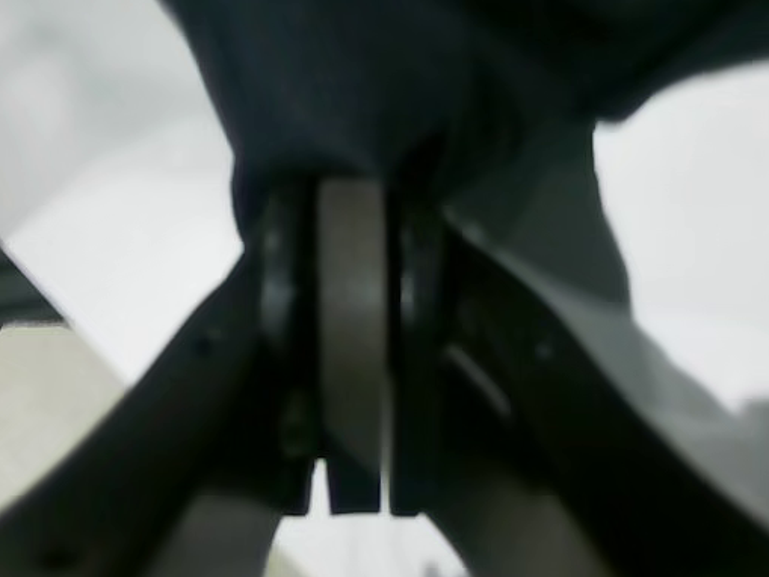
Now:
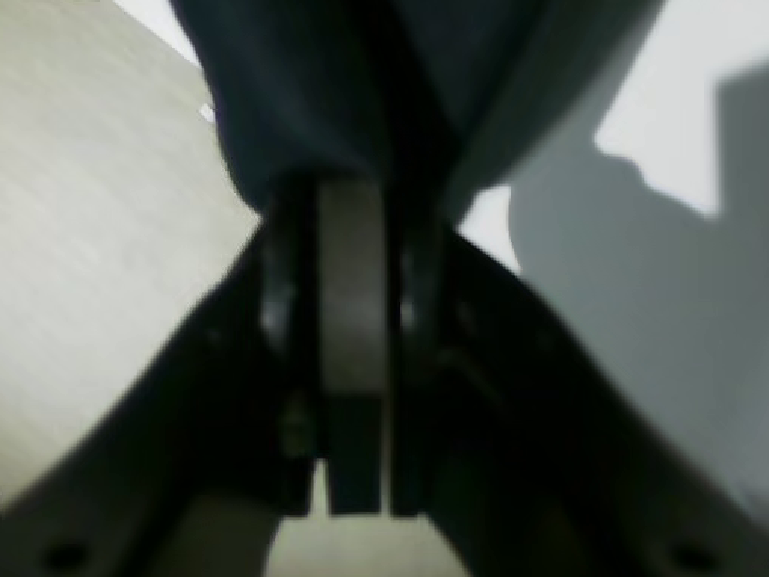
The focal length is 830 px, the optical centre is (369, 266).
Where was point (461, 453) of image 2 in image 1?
on the gripper
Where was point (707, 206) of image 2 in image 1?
out of view
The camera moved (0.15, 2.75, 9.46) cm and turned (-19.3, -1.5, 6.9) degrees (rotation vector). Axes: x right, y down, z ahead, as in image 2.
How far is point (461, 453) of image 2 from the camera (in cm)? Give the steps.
Match in image 1: it moves with the camera, so can't triangulate
Estimated depth ≈ 8.7 cm
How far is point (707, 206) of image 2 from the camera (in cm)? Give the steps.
Match in image 1: out of view, so can't triangulate
Estimated depth ≈ 19.8 cm
